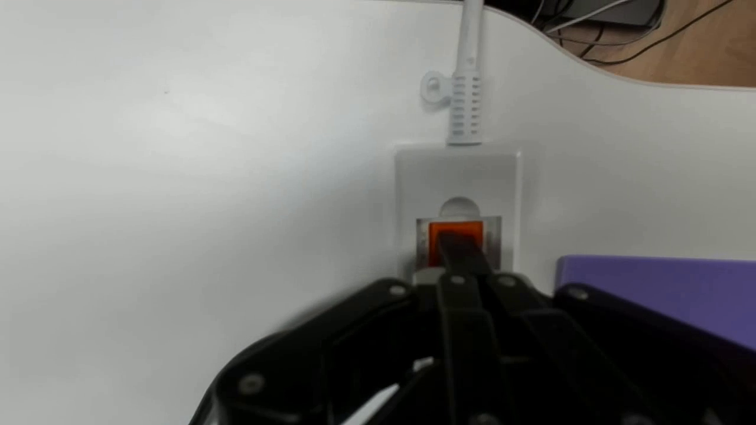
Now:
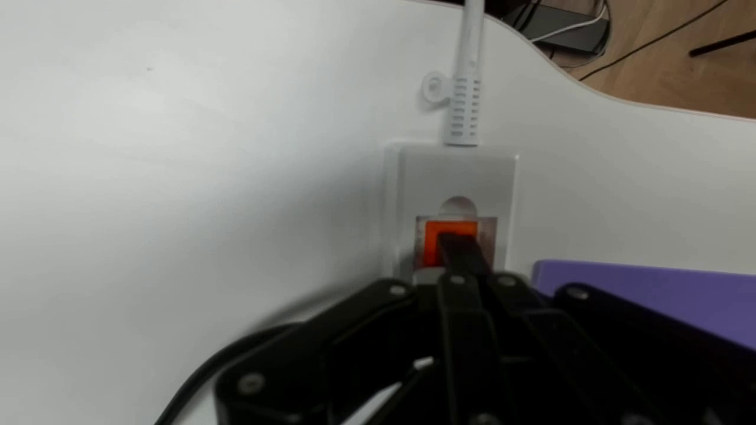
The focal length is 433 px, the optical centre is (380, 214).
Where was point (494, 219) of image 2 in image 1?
[498, 218]
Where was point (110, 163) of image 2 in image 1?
[135, 181]
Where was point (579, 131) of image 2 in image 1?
[597, 120]
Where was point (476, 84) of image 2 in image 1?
[475, 81]
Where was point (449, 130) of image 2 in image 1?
[451, 130]
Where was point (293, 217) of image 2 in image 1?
[305, 223]
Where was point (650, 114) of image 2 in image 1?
[678, 96]
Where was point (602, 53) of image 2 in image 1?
[657, 26]
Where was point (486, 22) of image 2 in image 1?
[488, 15]
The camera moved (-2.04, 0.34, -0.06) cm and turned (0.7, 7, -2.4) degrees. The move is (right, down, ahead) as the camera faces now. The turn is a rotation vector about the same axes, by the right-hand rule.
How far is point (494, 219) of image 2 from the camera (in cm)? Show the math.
Match in image 1: (498, 218)
Lens distortion: small
With the camera's turn undone = (498, 218) rotated by (-0.7, -7, 2.4) degrees = (442, 227)
Shift in x = 442 - 494 = -52 px
Pixels from centre = 442 - 380 = 62 px
Depth = (focal length * move right - pixels from centre * move ahead) / shift = (433 * (-2.04) - 62 * (-0.06)) / (-52) = (-883.32 - (-3.72)) / (-52) = -879.6 / (-52) = 16.9 cm
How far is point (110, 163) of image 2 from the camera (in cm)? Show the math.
Match in image 1: (135, 181)
Lens distortion: small
With the camera's turn undone = (135, 181) rotated by (-0.7, -7, 2.4) degrees = (62, 172)
Shift in x = 62 - 110 = -48 px
Pixels from centre = 62 - 380 = -318 px
Depth = (focal length * move right - pixels from centre * move ahead) / shift = (433 * (-2.04) - (-318) * (-0.06)) / (-48) = (-883.32 - 19.08) / (-48) = -902.4 / (-48) = 18.8 cm
